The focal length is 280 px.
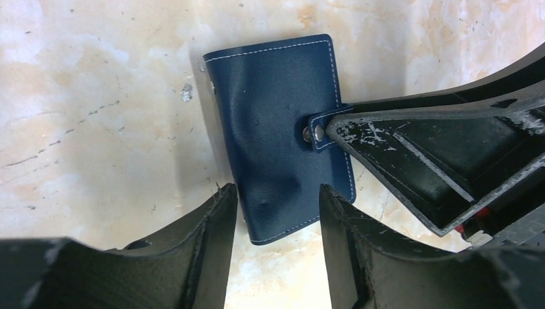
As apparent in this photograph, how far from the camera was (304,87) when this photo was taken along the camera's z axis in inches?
6.17

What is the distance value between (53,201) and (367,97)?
0.622ft

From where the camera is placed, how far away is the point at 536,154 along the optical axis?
0.369 feet

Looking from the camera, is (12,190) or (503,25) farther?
(503,25)

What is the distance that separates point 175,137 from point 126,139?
22 mm

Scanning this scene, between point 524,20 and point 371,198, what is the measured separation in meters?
0.259

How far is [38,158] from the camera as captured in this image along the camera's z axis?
0.393 ft

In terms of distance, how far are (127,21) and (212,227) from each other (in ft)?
0.334

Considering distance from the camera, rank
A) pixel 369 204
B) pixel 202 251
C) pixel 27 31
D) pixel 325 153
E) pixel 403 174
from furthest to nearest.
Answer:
pixel 369 204, pixel 325 153, pixel 403 174, pixel 27 31, pixel 202 251

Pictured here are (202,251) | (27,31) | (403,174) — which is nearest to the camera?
(202,251)

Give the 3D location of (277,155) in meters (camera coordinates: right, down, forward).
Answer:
(0.003, 0.001, 0.156)

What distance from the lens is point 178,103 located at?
143 millimetres

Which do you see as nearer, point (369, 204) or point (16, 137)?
point (16, 137)

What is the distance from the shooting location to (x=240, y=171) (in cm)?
15.0

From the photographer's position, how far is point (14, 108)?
11.4 cm

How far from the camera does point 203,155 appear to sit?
0.152 meters

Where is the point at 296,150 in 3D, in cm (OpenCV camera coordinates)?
(1.4, -0.2, 16.1)

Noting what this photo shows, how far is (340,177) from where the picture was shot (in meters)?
0.177

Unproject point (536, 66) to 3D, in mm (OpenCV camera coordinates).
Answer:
(131, -44, 137)

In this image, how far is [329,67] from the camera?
162mm

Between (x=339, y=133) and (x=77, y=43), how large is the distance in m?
0.130

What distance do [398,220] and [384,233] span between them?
0.168 meters

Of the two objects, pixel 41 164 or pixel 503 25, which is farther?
pixel 503 25
